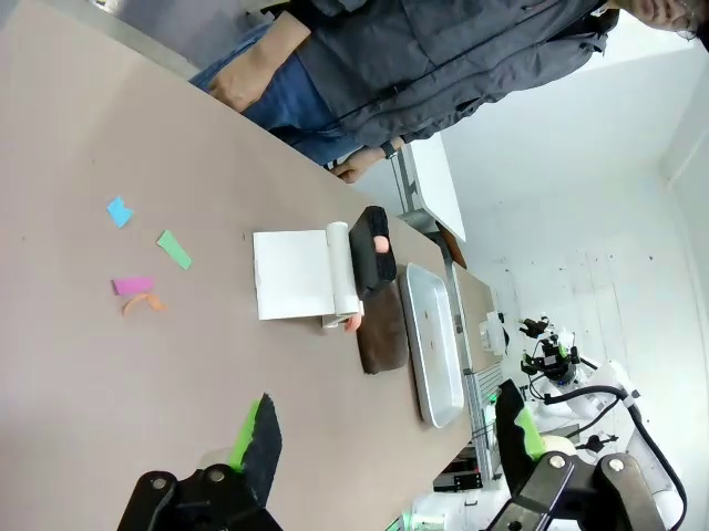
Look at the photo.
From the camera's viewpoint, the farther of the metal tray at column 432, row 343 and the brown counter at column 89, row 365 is the metal tray.
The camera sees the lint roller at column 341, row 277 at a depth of 44.7 cm.
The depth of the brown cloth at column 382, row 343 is 66.3 cm.
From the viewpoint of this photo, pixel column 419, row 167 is 127.3 cm away.
